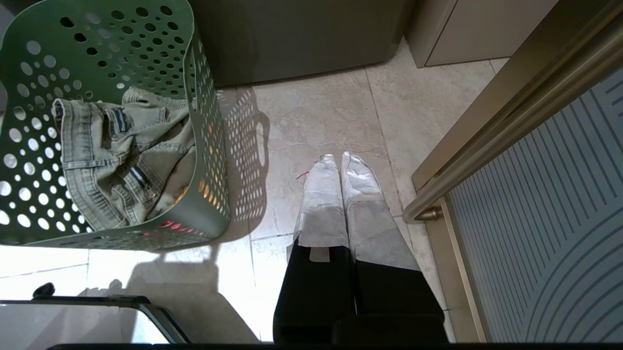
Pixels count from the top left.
What's the distance to the spot at 583,179 from the camera position? I need it in m. No need to be exact.
Looks like 0.30 m.
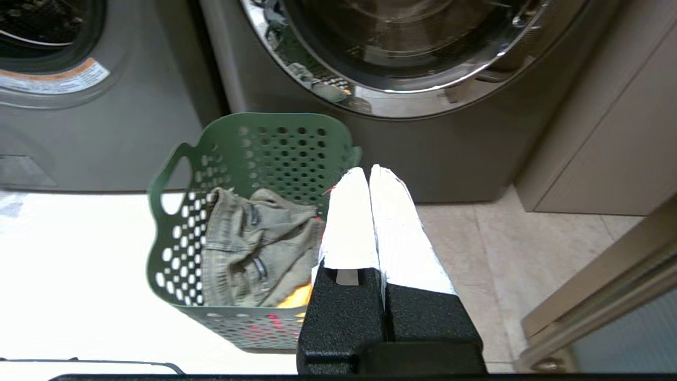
What's the distance to the spot at 625,199 from the camera position? I need it in m. No need to be exact.
Looks like 0.82 m.
